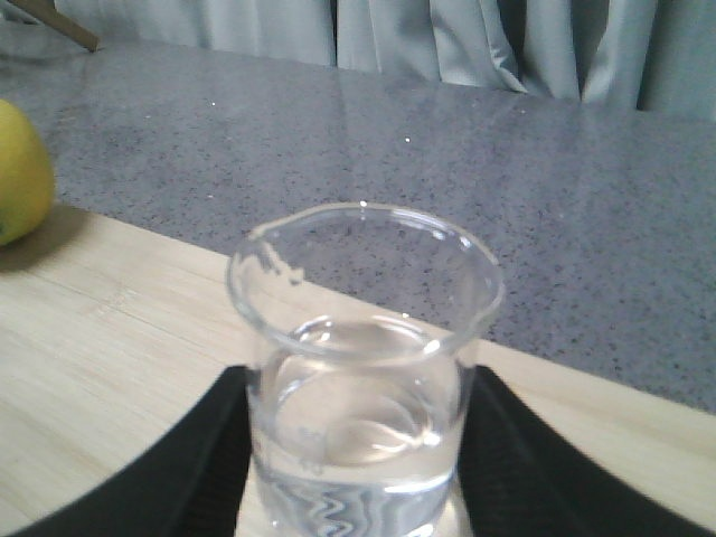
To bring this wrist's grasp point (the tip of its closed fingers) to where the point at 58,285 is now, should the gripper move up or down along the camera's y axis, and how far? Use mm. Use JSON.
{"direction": "up", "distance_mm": 20}

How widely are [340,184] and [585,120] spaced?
0.658ft

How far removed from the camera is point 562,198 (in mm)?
310

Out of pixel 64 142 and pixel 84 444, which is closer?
pixel 84 444

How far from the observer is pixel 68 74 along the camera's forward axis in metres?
0.581

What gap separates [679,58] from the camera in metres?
0.413

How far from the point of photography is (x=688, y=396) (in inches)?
7.38

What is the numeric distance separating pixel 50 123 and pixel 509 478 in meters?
0.480

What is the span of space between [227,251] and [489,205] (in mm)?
145

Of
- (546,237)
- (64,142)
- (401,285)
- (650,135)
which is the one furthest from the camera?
(64,142)

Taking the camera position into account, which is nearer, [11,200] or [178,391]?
[178,391]

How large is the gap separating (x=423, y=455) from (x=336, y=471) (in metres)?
0.021

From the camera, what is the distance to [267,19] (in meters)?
0.592

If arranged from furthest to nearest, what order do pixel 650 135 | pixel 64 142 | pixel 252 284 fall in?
pixel 64 142 > pixel 650 135 > pixel 252 284

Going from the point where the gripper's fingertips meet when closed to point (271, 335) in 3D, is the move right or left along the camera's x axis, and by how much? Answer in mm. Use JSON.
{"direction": "left", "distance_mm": 30}

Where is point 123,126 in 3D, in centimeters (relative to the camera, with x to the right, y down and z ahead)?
(-19.0, -10.3, 43.9)

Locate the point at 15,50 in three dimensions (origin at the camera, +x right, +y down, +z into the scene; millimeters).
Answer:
(-436, -259, 693)

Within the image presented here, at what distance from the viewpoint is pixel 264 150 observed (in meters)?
0.387

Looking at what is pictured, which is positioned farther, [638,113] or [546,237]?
[638,113]

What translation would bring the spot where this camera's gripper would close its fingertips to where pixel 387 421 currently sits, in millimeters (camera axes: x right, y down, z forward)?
(5, 8, 14)

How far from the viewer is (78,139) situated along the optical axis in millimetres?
418

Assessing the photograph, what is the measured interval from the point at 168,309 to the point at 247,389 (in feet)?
0.380

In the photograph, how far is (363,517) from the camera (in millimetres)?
120

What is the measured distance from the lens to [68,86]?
54.4 centimetres

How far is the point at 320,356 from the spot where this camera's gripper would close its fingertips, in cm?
2.8

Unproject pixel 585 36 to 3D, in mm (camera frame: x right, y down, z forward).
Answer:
(173, -170, 427)
